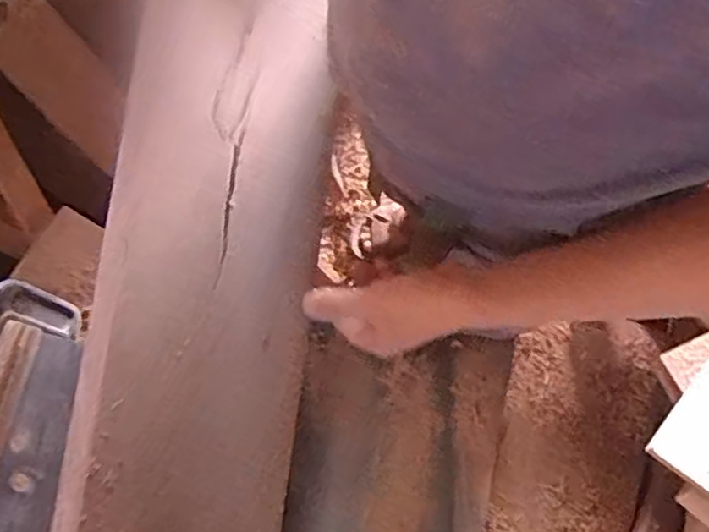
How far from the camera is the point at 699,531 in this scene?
973 mm

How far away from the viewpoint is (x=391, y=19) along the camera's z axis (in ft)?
1.160

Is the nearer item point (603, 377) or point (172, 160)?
point (172, 160)

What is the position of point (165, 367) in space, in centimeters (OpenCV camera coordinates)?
(-13.3, 7.3, 47.2)

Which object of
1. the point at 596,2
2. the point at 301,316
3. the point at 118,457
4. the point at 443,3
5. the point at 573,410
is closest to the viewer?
the point at 596,2

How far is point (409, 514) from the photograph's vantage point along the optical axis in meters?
0.563

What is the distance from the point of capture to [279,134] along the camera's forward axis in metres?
0.539

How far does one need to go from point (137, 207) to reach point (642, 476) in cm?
104.1

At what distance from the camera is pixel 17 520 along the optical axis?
0.588 metres

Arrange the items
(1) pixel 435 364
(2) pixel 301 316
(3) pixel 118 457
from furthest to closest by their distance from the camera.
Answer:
1. (1) pixel 435 364
2. (2) pixel 301 316
3. (3) pixel 118 457

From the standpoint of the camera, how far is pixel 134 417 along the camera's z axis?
45.6 cm

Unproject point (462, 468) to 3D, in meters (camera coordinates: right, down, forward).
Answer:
(0.099, 0.184, 0.571)

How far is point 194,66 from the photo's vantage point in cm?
50.8

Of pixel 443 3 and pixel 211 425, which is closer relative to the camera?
pixel 443 3

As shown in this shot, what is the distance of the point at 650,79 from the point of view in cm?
25.6

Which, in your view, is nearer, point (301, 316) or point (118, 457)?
point (118, 457)

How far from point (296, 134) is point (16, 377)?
1.105 feet

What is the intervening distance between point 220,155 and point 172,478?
9.57 inches

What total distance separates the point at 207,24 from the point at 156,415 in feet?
0.989

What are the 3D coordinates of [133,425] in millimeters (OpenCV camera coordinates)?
(-151, 110, 455)

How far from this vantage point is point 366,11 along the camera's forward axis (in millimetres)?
368

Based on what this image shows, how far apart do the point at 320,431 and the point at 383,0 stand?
0.374m

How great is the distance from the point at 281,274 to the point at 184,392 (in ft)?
0.394
